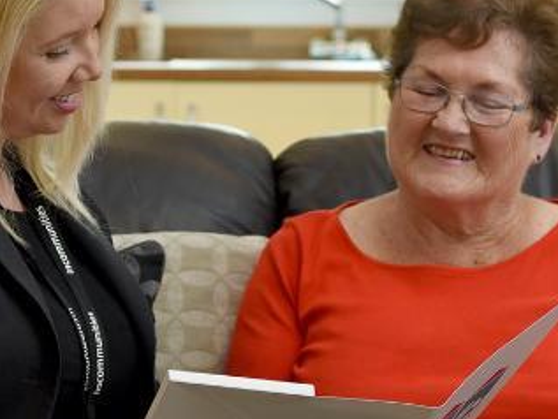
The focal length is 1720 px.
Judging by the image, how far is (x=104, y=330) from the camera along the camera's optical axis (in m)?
1.73

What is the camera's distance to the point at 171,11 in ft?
20.4

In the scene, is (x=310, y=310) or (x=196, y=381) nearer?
(x=196, y=381)

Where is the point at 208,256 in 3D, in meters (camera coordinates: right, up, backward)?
(-0.09, -0.06, -2.15)

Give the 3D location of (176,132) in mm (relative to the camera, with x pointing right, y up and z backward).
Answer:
(-141, 106, -2368)

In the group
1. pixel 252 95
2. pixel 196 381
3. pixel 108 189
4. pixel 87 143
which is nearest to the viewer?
pixel 196 381

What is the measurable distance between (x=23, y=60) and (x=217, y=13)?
4.64m

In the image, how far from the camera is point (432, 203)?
198 centimetres

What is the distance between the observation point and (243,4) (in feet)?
20.4

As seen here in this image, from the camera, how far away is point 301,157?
235 cm

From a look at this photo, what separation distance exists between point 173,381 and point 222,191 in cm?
102

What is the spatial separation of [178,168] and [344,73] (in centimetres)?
303

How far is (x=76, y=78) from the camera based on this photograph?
5.46ft

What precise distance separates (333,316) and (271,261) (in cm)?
13

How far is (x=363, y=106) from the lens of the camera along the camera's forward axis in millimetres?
5306

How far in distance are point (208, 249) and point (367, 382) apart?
0.34m

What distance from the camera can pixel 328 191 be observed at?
2.29 meters

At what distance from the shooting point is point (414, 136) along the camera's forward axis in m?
1.98

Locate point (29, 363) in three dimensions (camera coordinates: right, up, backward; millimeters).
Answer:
(-230, -142, -1575)

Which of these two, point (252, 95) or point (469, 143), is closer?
point (469, 143)

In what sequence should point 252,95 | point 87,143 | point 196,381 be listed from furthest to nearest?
point 252,95, point 87,143, point 196,381

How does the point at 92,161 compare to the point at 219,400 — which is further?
the point at 92,161

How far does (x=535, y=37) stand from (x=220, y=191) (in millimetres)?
512
